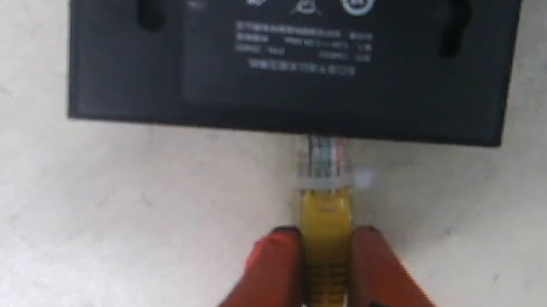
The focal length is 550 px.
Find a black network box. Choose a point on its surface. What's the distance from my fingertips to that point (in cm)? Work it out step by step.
Where the fingertips would meet: at (328, 266), depth ≈ 12.0 cm
Black network box: at (330, 6), depth ≈ 9.9 cm
Forward = object depth − fingertip depth = 9.9 − 12.0 = -2.1 cm
Right of the fingertips ≈ 0.0 cm
Down from the fingertips ≈ -5.2 cm
Straight-line distance = √(forward² + right² + down²) = √((-2.1)² + 0.0² + (-5.2)²) = 5.6 cm
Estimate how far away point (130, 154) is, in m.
0.13
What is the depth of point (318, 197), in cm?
11.4
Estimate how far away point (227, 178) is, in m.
0.13
